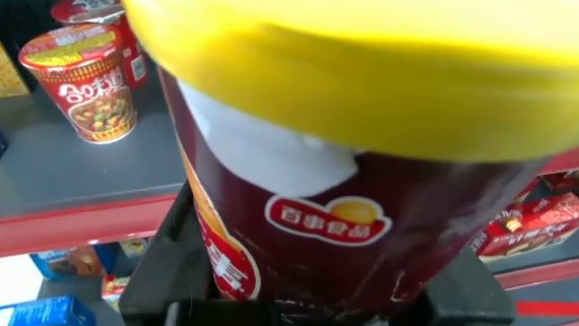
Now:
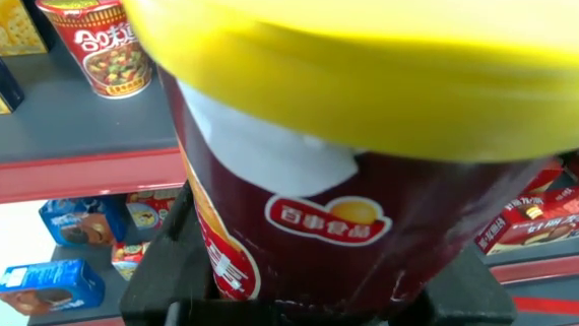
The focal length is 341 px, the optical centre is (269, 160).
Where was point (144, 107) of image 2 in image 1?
[131, 150]
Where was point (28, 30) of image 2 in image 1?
[10, 74]
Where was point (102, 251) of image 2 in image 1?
[91, 283]
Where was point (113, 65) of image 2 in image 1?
[98, 114]
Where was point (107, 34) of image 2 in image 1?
[91, 86]
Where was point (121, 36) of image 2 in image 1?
[105, 86]
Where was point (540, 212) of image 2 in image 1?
[519, 225]
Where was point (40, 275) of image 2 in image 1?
[27, 315]
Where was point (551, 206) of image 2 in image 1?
[528, 218]
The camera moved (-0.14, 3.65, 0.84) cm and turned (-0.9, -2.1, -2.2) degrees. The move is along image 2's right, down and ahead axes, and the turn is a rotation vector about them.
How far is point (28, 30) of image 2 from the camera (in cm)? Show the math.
Same point in image 1: (10, 74)
Lens distortion: small
With the camera's turn undone = (10, 74) rotated by (0.9, 2.1, 2.2) degrees = (32, 61)
Disparity in y = 61 - 30 = 31 px
Pixels from centre = 61 - 160 = -99 px
Depth = (focal length * move down - pixels from centre * move ahead) / disparity = (341 * 3.65 - (-99) * 0.84) / 31 = (1244.65 - (-83.16)) / 31 = 1327.81 / 31 = 42.8 cm
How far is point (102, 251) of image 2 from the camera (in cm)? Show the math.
Same point in image 1: (91, 283)
Lens distortion: small
With the camera's turn undone = (91, 283) rotated by (0.9, 2.1, 2.2) degrees = (103, 268)
Disparity in y = 268 - 251 = 17 px
Pixels from centre = 268 - 160 = 108 px
Depth = (focal length * move down - pixels from centre * move ahead) / disparity = (341 * 3.65 - 108 * 0.84) / 17 = (1244.65 - 90.72) / 17 = 1153.93 / 17 = 67.9 cm
